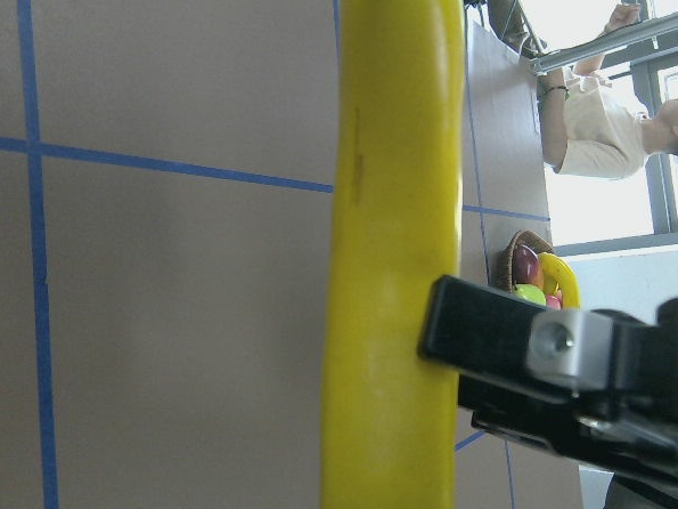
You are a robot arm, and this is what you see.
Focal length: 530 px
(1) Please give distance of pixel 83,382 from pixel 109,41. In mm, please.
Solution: 292 mm
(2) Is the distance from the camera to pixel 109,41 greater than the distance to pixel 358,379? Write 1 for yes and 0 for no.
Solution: 1
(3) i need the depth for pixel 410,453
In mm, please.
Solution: 146 mm
